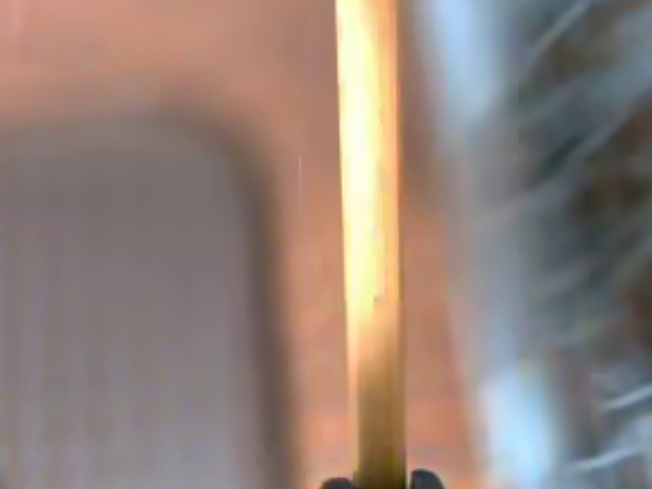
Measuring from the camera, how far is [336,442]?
0.28 metres

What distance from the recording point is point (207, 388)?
0.29 metres

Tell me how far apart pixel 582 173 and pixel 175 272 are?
167 millimetres

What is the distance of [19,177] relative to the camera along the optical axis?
0.32 meters

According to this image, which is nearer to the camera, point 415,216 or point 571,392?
point 571,392

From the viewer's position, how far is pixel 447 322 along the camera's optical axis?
0.28 metres

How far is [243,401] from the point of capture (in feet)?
0.94

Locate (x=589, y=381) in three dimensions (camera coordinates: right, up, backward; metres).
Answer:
(0.096, -0.050, -0.261)

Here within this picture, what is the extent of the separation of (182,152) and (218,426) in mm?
116

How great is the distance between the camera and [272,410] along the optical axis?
0.28 meters

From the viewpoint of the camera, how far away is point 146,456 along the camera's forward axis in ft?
0.93

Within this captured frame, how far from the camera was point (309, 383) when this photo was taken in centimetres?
28.7

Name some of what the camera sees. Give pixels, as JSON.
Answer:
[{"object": "wooden chopsticks", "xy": [370, 164]}]

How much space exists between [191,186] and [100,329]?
2.71 inches

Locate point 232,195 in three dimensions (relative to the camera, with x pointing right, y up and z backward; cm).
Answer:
(-3.9, 2.0, -31.0)

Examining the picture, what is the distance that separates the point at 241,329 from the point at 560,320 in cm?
12.3
